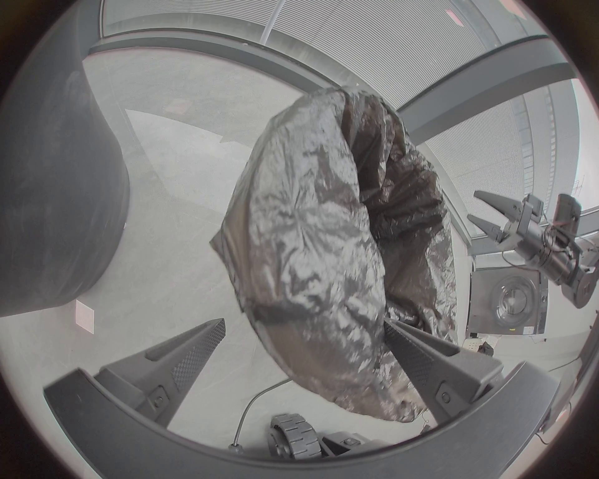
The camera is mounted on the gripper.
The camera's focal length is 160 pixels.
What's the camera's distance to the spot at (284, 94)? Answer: 37.9 cm
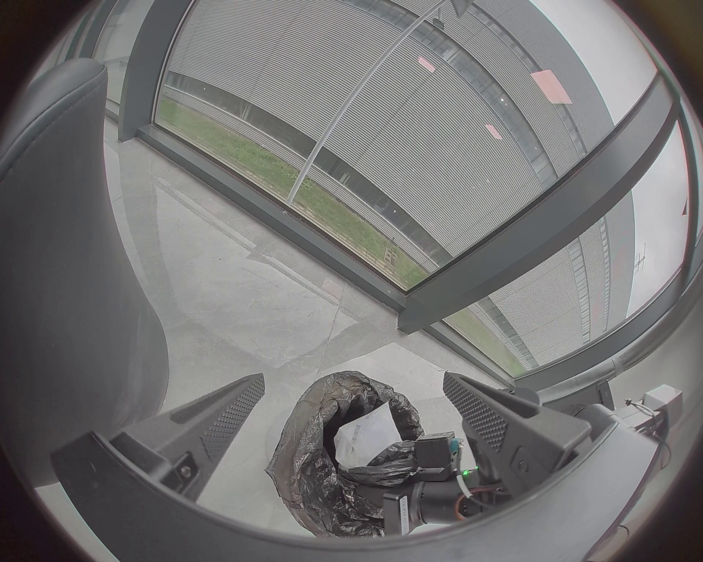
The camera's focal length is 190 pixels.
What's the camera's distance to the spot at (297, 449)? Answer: 16.2 cm
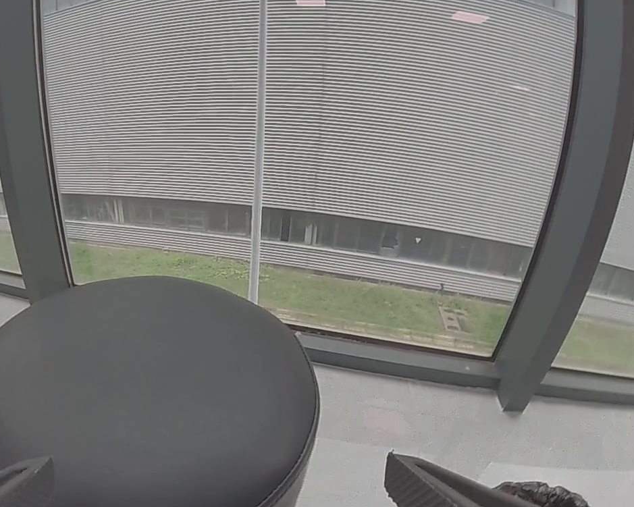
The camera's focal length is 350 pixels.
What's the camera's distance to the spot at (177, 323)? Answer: 28.7 cm
